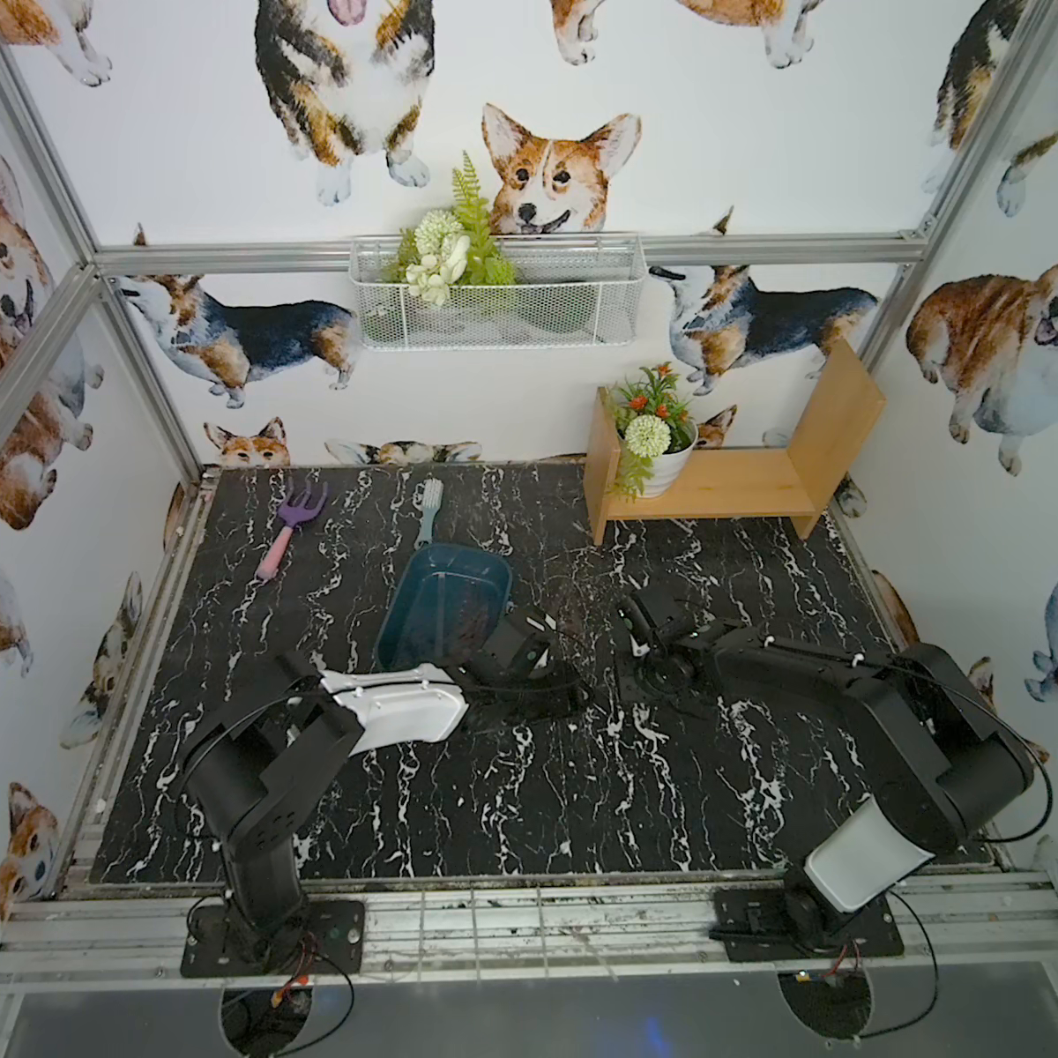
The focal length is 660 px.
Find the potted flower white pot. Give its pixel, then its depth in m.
(656, 428), 0.954 m
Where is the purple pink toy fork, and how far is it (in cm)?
(296, 510), 117.7 cm
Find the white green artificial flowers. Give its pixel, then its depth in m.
(440, 249), 0.813 m
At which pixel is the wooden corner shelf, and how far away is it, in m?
(796, 482), 1.121 m
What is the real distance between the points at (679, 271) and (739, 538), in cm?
45.3
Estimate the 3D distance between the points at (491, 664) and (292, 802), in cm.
29.0
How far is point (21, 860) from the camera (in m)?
0.797
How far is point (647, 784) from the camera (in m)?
0.865
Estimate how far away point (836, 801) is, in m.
0.848
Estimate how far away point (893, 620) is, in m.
1.077
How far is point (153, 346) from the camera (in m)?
1.064
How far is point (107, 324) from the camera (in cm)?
99.1
